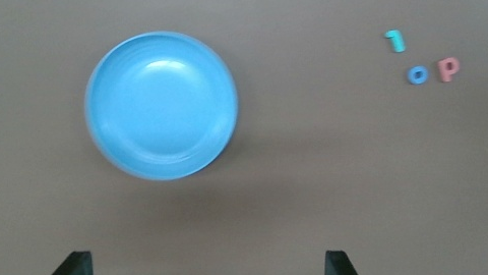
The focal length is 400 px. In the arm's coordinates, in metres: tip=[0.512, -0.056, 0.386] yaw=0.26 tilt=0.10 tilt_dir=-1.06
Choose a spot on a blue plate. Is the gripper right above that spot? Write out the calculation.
Blue plate: at (161, 98)
Going straight down, the gripper lands at: (220, 105)
Gap right in the picture ≈ -0.081 m
Gap up in the picture ≈ 0.011 m
Picture right, in the arm's axes = (cos(yaw), sin(yaw)) = (cos(0.26), sin(0.26)) = (0.966, 0.257)
Picture up, in the arm's axes = (-sin(yaw), cos(yaw)) = (-0.257, 0.966)
Move = gap right × picture right + gap up × picture up = -0.081 × (0.966, 0.257) + 0.011 × (-0.257, 0.966) = (-0.081, -0.010) m
Goal = tip + move = (0.512, -0.056) + (-0.081, -0.010) = (0.431, -0.066) m
Length of the move = √((-0.081)² + (-0.010)²) = 0.082 m
Lined up (within 0.02 m)? 0.082 ≥ 0.02, so no
